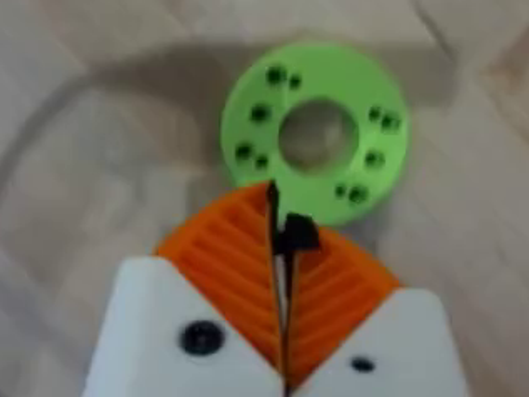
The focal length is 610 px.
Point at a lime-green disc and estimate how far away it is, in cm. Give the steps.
Pixel: (311, 70)
Opposite edges: (224, 113), (406, 148)
Span in pixels = √((406 − 224)² + (148 − 113)²) = 185 px
Real span ≈ 8.5 cm
Depth = focal length × real span / span in pixels = 610 × 8.5 / 185 = 28.0 cm
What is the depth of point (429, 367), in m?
0.143
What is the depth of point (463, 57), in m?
0.299
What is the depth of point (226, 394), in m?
0.126
